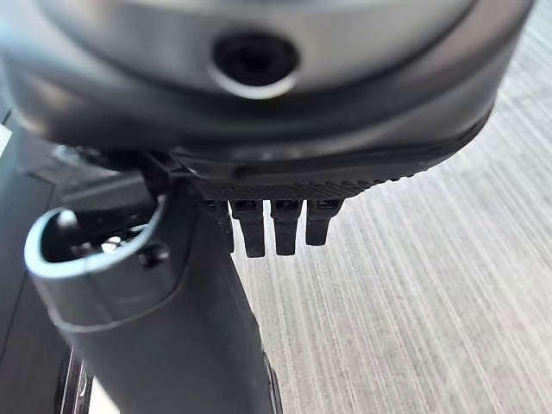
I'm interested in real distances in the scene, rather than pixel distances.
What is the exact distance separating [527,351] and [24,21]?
70.2cm

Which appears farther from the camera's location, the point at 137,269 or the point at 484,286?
the point at 484,286

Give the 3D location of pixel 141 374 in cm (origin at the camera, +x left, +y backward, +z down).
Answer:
(3.1, -6.0, 3.7)

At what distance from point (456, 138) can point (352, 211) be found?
0.632 m

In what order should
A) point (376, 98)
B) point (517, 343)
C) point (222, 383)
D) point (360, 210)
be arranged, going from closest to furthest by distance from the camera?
point (376, 98) → point (222, 383) → point (517, 343) → point (360, 210)

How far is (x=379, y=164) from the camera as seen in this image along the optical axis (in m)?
0.064

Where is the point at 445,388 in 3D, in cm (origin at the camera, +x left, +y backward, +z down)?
(-31.7, -48.2, 32.1)

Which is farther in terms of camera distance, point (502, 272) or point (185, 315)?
point (502, 272)

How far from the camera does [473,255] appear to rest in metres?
0.542

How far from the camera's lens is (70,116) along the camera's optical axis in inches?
1.98

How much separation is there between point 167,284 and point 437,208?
0.679 meters

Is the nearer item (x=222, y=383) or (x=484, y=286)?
(x=222, y=383)

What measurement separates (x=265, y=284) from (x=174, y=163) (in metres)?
0.661

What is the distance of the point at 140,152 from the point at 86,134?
0.033 feet

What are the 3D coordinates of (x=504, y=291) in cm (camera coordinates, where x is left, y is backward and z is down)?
(-44.4, -50.2, 14.7)

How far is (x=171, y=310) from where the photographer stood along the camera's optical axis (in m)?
0.057

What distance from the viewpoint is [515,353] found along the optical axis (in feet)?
1.518

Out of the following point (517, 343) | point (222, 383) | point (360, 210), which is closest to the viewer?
point (222, 383)

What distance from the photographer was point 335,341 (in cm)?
57.9

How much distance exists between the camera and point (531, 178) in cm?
55.4

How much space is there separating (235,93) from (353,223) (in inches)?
25.51

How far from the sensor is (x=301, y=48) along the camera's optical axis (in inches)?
1.77

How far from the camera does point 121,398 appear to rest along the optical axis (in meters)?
0.060
